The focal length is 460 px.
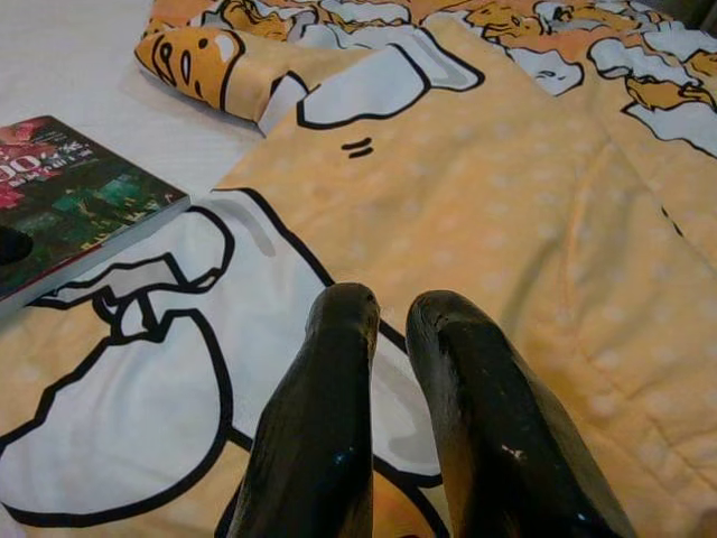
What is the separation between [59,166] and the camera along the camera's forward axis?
0.351m

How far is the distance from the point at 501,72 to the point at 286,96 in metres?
0.174

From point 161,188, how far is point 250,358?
0.538 ft

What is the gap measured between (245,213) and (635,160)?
0.329 m

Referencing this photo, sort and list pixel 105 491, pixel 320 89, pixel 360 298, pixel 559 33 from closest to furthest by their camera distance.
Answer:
pixel 360 298
pixel 105 491
pixel 320 89
pixel 559 33

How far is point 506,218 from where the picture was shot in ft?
0.846

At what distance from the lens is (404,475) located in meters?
0.204

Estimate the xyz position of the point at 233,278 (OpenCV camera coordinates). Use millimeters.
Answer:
(-72, 7, 266)

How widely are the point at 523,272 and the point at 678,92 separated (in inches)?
16.24

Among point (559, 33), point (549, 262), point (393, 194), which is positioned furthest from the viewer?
point (559, 33)

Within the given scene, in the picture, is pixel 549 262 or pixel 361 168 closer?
pixel 549 262

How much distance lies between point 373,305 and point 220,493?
0.156 m

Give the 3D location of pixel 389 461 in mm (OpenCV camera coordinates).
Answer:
(14, 88, 206)

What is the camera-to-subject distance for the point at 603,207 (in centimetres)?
26.8

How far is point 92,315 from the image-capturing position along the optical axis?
249 mm

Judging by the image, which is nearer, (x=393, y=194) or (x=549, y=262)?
(x=549, y=262)

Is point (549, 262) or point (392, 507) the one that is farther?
point (549, 262)

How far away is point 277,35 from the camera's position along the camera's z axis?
0.554 meters

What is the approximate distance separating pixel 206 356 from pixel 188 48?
0.319m

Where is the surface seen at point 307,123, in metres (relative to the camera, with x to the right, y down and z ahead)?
(-0.037, -0.105, 0.334)

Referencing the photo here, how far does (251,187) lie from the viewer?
1.032ft

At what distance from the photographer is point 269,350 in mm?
237

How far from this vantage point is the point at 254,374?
0.229 metres
